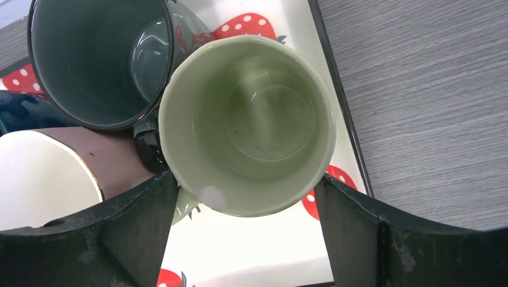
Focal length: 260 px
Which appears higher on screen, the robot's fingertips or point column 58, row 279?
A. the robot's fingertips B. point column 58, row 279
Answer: A. the robot's fingertips
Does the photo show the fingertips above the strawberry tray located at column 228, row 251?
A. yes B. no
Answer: A. yes
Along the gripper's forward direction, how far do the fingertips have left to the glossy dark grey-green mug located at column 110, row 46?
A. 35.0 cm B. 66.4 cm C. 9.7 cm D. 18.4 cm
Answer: C. 9.7 cm
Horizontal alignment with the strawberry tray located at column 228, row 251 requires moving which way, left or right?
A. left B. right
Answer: A. left
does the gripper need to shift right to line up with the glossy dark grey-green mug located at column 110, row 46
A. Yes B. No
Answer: B. No
